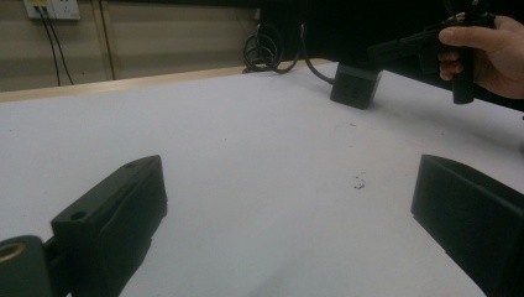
Input: Tell me the width of the block @ [355, 87] in the real world. Use a full sentence.
Output: Edge to edge, the block @ [355, 87] spans 2.4 in.
Input: What's the z-distance of the block @ [355, 87] from the camera? Use a full sentence.
Output: Relative to the camera, the block @ [355, 87] sits at a depth of 15.4 in.
